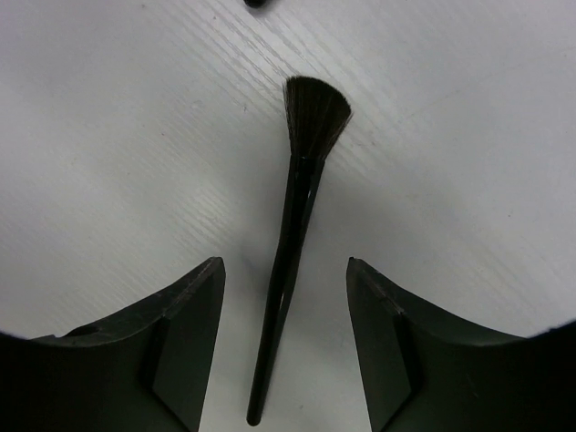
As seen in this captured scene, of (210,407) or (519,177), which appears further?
(210,407)

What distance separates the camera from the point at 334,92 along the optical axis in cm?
14.8

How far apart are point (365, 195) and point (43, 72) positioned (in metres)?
0.15

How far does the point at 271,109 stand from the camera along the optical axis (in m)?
0.16

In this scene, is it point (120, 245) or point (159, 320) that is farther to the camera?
point (120, 245)

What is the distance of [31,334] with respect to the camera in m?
0.18

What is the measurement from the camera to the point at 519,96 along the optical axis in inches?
6.05

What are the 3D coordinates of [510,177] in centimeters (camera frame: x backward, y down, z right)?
(-16.2, -1.7, 10.1)

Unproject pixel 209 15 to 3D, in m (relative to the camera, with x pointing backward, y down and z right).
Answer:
(-0.148, -0.084, -0.033)

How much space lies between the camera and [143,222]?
0.17 metres

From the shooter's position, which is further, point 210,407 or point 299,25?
point 210,407

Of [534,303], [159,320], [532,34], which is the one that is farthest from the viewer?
[534,303]

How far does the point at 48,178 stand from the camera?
0.544 ft

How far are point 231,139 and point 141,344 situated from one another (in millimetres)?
109

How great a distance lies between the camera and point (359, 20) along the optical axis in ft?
0.49

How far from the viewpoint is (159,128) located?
0.16 metres

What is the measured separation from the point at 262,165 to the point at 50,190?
102 millimetres

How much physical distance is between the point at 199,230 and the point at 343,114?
0.08m

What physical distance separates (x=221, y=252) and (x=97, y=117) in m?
0.08

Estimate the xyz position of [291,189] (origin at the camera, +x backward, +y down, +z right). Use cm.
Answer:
(-16.0, -1.2, 0.1)

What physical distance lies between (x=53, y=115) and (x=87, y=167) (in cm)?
2.7

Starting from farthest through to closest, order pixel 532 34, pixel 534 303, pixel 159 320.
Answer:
pixel 534 303
pixel 532 34
pixel 159 320

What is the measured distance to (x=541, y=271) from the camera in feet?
0.56
